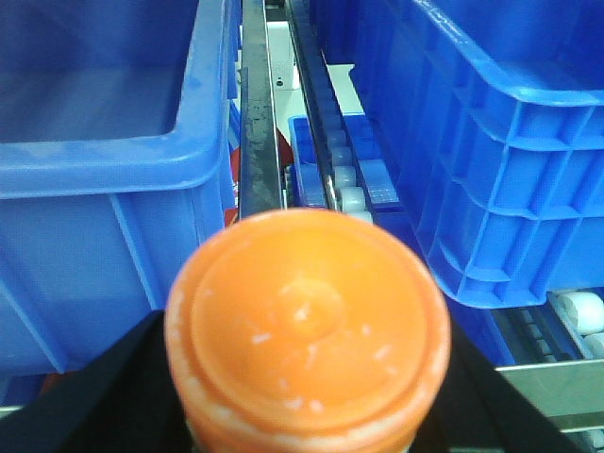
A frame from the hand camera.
Would you say the spot at pixel (376, 219) is behind the orange cap at pixel (308, 325), depth-wise, from the camera's view? -> yes
Tell me the distance from the viewpoint to the spot at pixel (273, 155). [millimeters] -> 437 millimeters
The spot at pixel (23, 14) is how far from the camera in millimeters? -> 564 millimeters
depth of the spot at pixel (576, 26)
[millimeters] -> 595 millimeters
